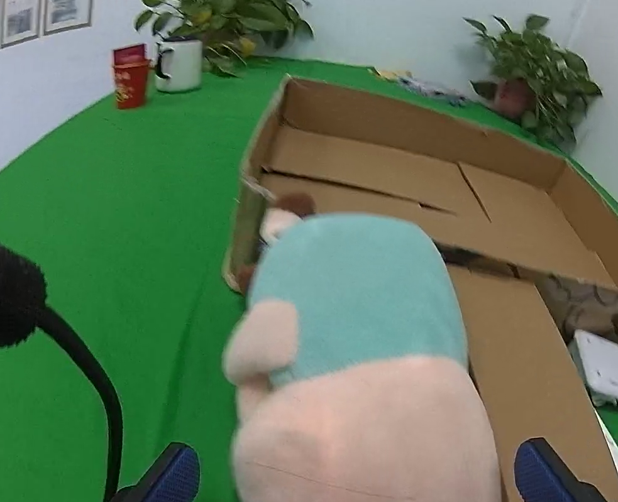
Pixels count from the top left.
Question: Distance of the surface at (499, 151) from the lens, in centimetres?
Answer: Depth: 55.4 centimetres.

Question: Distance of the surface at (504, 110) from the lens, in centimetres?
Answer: Depth: 109.9 centimetres.

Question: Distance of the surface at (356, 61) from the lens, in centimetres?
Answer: Depth: 122.6 centimetres.

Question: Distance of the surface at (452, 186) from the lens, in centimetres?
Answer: Depth: 49.8 centimetres.

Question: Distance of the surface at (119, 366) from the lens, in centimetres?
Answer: Depth: 21.0 centimetres.

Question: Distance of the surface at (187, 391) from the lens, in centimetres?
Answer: Depth: 20.5 centimetres.

